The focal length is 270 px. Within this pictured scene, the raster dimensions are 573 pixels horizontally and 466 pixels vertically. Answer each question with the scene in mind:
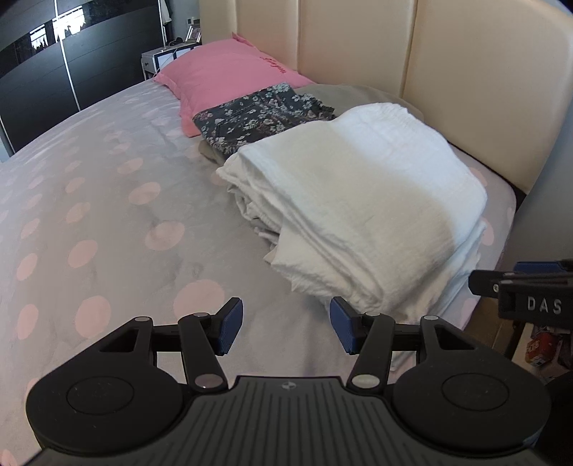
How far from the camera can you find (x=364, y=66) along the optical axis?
0.739m

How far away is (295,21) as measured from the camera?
0.804 metres

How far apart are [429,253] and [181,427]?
0.241 metres

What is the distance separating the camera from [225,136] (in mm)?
456

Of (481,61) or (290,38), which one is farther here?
(290,38)

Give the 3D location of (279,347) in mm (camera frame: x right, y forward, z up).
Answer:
(-11, 287, -114)

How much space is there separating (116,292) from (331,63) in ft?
3.224

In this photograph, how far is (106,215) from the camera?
43.3 cm

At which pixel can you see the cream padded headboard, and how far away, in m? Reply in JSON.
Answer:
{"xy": [466, 79], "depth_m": 0.508}

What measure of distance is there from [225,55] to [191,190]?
667 mm

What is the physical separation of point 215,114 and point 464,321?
0.558m

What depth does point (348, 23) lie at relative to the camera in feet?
2.170

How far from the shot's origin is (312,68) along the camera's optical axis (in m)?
0.909

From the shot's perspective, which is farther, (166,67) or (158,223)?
(166,67)

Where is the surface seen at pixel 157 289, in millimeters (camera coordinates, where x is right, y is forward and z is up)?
(-178, 332, -61)

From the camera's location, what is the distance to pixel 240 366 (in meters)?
0.270

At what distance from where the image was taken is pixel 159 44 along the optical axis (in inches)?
66.09

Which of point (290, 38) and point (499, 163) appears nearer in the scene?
point (499, 163)
